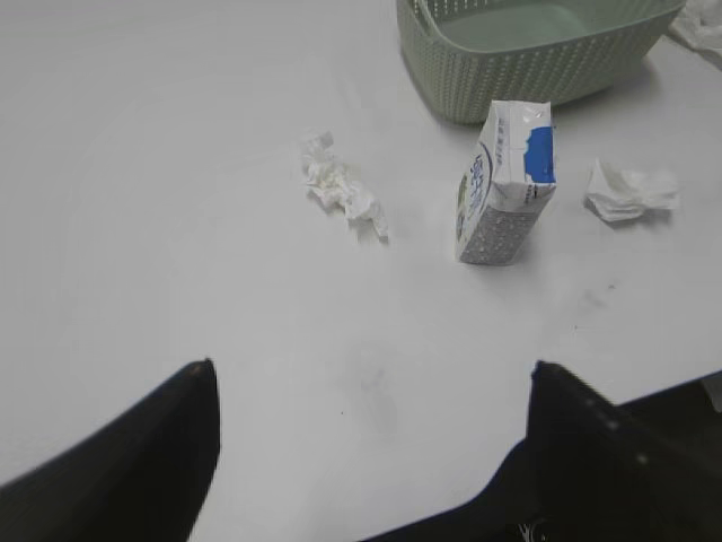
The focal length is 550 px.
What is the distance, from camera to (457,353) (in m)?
0.382

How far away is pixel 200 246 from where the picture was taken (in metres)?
0.416

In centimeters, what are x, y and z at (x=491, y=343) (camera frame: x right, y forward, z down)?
(8.8, 38.6, 6.3)

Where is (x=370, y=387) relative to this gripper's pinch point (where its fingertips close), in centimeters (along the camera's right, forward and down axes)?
(0.2, 24.9, 5.7)

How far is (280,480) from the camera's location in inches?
13.42

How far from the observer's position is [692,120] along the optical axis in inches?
19.13

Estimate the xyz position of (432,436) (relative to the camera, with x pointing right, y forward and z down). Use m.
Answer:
(0.044, 0.356, 0.117)

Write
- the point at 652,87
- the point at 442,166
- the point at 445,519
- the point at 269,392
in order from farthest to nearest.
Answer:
the point at 652,87, the point at 442,166, the point at 269,392, the point at 445,519

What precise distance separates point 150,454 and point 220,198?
14.41 inches

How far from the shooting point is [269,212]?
0.432 meters

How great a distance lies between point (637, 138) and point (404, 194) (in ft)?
0.687

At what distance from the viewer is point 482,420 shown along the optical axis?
0.362 meters

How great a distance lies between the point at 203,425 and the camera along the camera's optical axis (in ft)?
0.358

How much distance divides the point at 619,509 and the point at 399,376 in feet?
0.973

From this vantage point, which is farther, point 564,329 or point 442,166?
point 442,166

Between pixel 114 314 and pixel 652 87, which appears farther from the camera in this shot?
pixel 652 87

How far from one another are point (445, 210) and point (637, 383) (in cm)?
18.1

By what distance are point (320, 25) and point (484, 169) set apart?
0.259 m

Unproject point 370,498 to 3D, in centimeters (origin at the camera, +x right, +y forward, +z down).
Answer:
(0.4, 33.8, 14.9)

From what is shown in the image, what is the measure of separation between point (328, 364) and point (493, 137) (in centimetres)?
18.4

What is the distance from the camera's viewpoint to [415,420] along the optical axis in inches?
14.18

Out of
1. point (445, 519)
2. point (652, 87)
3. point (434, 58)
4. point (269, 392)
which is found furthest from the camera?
point (652, 87)

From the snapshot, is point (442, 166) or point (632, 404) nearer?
point (632, 404)

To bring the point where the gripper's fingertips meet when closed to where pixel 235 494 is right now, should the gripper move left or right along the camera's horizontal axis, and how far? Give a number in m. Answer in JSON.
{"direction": "left", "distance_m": 0.080}

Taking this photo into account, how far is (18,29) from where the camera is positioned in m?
0.518

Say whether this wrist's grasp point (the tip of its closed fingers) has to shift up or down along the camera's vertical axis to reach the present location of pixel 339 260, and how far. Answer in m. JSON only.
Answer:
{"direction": "up", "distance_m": 0.027}

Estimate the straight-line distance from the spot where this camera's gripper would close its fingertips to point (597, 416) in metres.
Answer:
0.046
